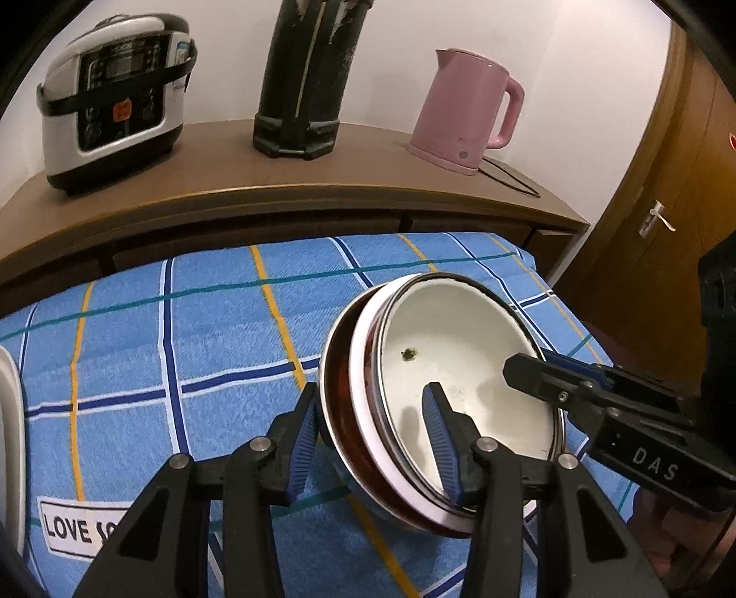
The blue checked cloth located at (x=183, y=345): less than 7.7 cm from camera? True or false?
False
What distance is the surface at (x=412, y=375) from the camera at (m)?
Around 0.147 m
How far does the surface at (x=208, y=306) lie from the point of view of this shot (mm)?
Around 176 mm
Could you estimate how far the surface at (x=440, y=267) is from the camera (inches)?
Around 11.1 in
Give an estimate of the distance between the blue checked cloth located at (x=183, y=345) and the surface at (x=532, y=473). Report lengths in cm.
Around 19.1 cm
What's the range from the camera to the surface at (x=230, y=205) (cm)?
Around 22.0 cm
